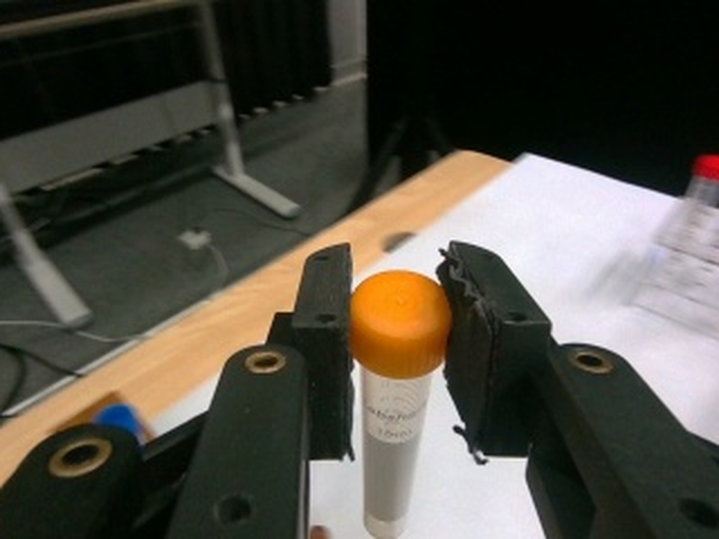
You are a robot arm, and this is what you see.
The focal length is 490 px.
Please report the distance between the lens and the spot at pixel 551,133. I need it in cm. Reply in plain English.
The spot at pixel 551,133 lies at roughly 117.1cm from the camera.
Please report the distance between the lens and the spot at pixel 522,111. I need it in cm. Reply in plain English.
The spot at pixel 522,111 lies at roughly 121.9cm from the camera.
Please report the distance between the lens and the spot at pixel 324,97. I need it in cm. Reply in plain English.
The spot at pixel 324,97 lies at roughly 262.9cm from the camera.
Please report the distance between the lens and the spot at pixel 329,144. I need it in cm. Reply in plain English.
The spot at pixel 329,144 lies at roughly 214.9cm from the camera.
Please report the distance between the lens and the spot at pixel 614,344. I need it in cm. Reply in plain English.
The spot at pixel 614,344 lies at roughly 38.9cm from the camera.
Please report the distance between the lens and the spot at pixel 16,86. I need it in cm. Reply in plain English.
The spot at pixel 16,86 lies at roughly 156.4cm from the camera.
